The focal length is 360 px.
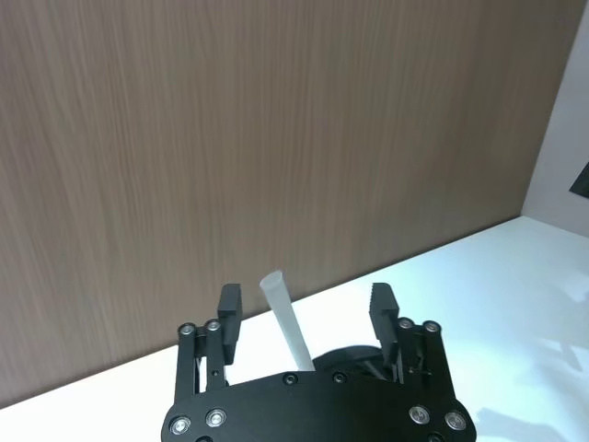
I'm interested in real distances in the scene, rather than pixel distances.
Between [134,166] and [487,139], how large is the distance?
53.3cm

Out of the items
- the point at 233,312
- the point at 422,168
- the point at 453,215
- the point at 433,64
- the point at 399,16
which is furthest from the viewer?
the point at 453,215

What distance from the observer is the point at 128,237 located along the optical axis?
12.51 inches

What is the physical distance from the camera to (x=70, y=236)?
290 millimetres

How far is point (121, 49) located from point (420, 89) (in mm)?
343

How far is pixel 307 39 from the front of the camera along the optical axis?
34.0 cm

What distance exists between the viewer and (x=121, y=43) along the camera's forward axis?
0.26 meters

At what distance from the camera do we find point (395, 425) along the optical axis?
0.12 m

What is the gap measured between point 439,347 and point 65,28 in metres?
0.29

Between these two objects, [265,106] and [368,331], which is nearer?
[265,106]

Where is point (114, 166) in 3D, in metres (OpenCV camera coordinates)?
(-0.144, -0.045, 0.289)

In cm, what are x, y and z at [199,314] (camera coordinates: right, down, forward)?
(-10.3, 10.0, 39.5)

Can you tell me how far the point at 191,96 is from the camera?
0.30 metres

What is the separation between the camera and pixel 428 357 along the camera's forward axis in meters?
0.15

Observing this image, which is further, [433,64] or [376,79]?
[433,64]

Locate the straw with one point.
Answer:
(285, 318)

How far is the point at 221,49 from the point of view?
0.30 m

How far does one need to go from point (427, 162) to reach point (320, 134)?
203 mm
